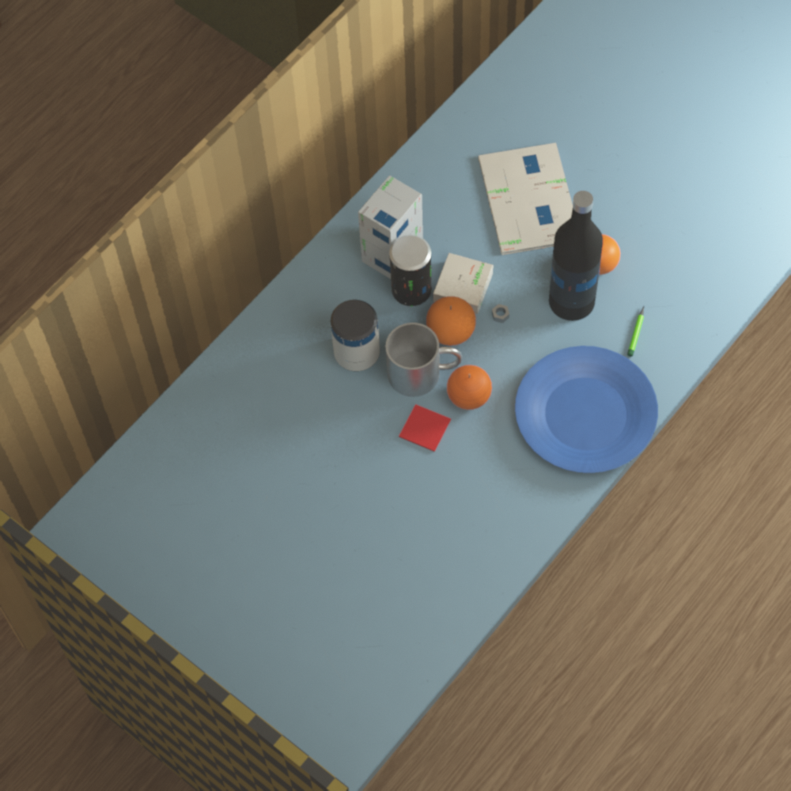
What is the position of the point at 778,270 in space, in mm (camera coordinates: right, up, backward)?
(630, 206, -3093)

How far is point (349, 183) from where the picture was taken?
141.51 inches

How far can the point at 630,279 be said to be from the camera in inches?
121.76

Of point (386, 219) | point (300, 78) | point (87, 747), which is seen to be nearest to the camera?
point (386, 219)

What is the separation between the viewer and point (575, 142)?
3.22 meters

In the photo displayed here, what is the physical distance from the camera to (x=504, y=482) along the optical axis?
9.613 ft

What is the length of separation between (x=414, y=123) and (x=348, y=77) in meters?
0.38

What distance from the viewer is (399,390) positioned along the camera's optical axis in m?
3.00

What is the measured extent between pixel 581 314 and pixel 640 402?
0.18 metres

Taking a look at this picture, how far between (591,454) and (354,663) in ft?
1.63

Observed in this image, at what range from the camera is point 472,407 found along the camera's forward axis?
2.96m

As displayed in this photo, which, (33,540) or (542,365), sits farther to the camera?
(542,365)

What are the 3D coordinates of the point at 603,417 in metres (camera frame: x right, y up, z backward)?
(0.328, -0.034, -2.973)

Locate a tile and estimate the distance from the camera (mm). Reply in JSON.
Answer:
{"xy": [425, 428], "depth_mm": 2972}

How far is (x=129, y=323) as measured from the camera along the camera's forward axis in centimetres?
318.9

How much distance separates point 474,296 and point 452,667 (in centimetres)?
62.4

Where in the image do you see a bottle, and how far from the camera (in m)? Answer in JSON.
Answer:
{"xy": [576, 262], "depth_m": 2.899}

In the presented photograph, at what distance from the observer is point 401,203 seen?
2.99 meters

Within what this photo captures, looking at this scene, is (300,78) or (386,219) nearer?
(386,219)
